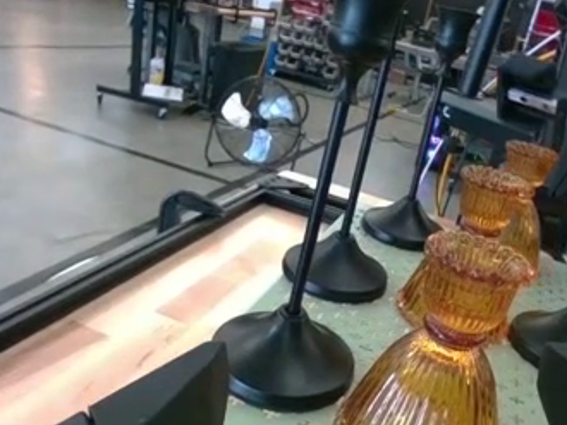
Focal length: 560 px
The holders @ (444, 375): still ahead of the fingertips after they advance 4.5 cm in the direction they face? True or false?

True

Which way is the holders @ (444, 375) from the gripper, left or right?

I'm going with right.

